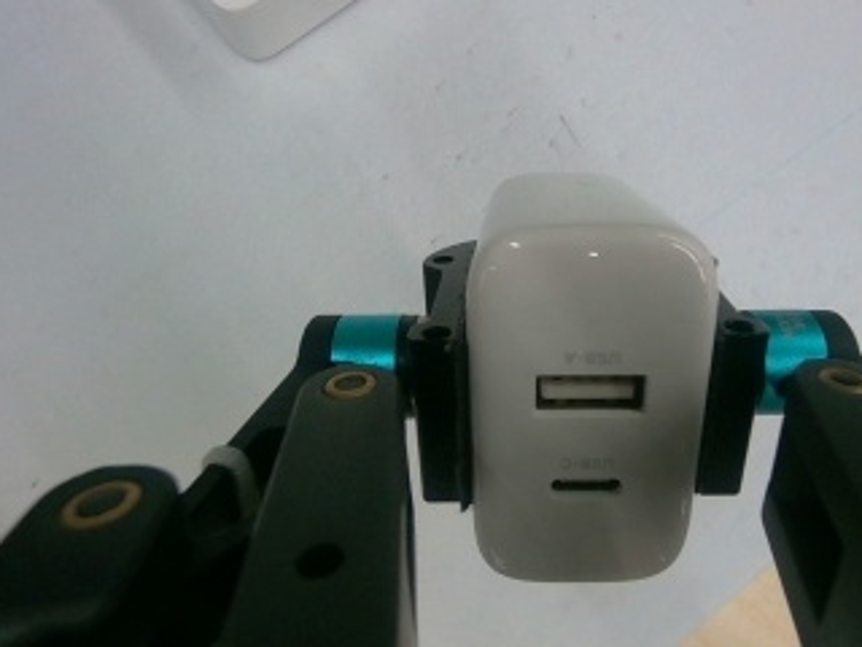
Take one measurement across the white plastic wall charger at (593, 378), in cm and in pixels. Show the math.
True size ≈ 3.3 cm
Opposite edges: (472, 378), (707, 378)
Size in the image = 707 − 472 = 235 px
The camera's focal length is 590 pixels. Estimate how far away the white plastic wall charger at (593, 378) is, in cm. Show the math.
Depth = focal length × true size / size in the image = 590 × 3.3 / 235 = 8.3 cm
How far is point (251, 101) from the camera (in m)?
0.207
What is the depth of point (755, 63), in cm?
24.2
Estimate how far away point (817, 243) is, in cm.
23.9
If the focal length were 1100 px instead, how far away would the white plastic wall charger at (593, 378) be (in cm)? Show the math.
Depth = focal length × true size / size in the image = 1100 × 3.3 / 235 = 15.4 cm
